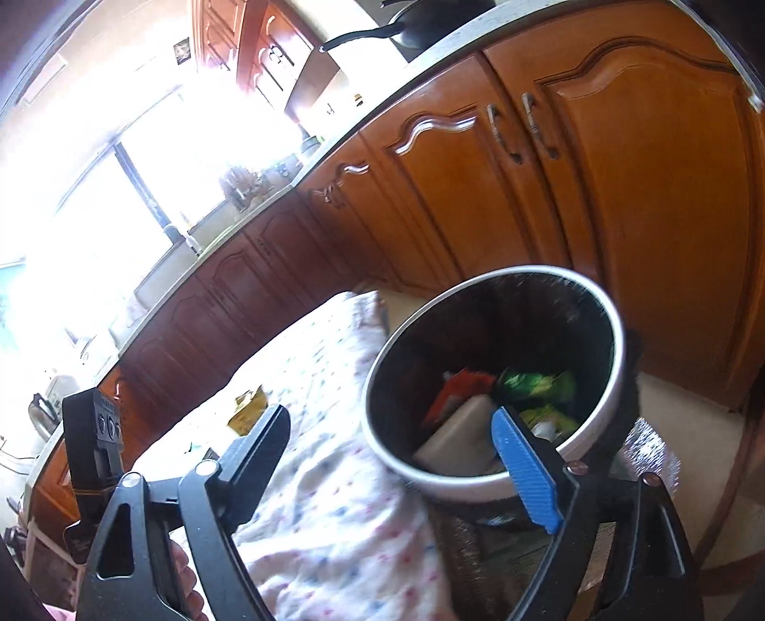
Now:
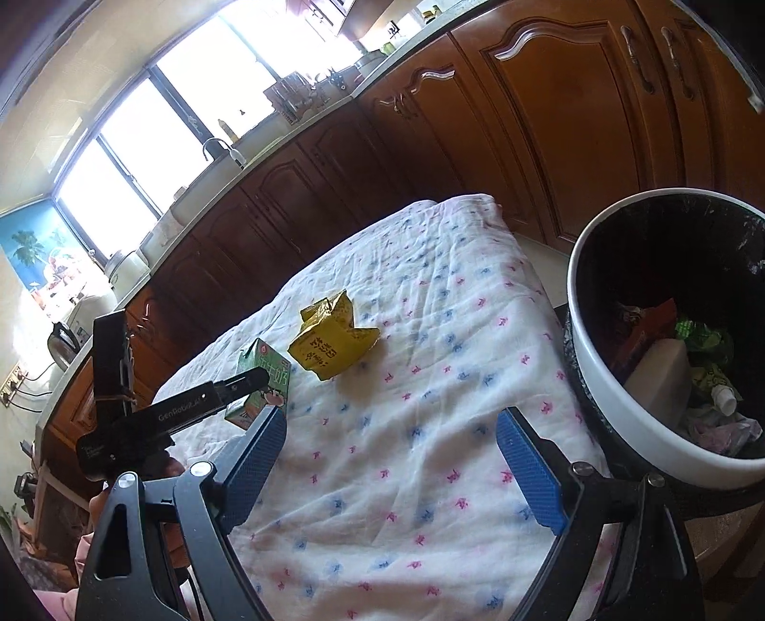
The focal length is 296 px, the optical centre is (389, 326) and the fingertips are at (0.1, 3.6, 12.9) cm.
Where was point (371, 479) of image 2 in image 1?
[274, 500]
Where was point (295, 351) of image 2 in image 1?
[232, 425]
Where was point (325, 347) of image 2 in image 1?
[249, 422]
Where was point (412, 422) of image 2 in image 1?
[294, 464]
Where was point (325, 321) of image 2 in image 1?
[248, 406]
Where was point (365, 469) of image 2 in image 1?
[271, 494]
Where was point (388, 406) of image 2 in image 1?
[284, 457]
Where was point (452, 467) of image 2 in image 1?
[312, 488]
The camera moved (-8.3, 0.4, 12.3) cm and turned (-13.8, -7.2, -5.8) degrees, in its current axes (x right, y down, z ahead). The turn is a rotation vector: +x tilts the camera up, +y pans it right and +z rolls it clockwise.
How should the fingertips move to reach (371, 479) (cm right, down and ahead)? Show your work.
In image 1: (274, 500)
Lens distortion: too large to triangulate
Estimated depth ≈ 16.1 cm
Right of the camera ≈ -1.1 cm
Down from the camera ≈ 9.2 cm
Offset = (right, down, depth) - fingertips = (-1.1, 9.2, 16.1) - (0.1, 3.6, 12.9) = (-1.2, 5.6, 3.2) cm
Between the fingers? no
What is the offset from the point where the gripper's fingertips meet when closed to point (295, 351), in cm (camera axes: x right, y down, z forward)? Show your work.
In image 1: (232, 425)
Lens distortion: too large to triangulate
Estimated depth ≈ 22.4 cm
Right of the camera ≈ -7.4 cm
Down from the camera ≈ 1.9 cm
Offset = (right, down, depth) - fingertips = (-7.4, 1.9, 22.4) - (0.1, 3.6, 12.9) = (-7.5, -1.7, 9.5) cm
Between the fingers? no
